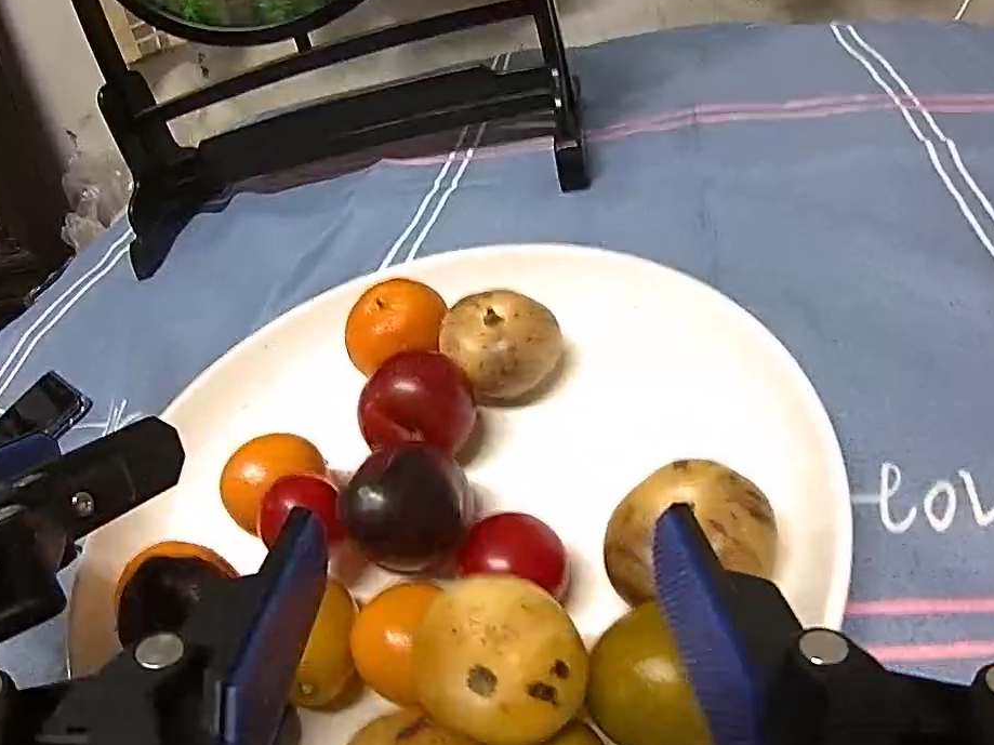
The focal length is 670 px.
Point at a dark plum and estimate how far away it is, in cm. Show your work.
Location: (408, 510)
Opposite edges: (351, 478), (466, 538)
Span in the image = √((466 - 351)² + (538 - 478)²) = 130 px
Real span ≈ 3.5 cm
Depth = focal length × real span / span in the image = 670 × 3.5 / 130 = 18.0 cm
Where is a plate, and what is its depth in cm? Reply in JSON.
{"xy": [700, 348], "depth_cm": 22.1}
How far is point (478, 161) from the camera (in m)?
0.45
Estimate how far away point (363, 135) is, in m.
0.45
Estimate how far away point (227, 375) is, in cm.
27.2
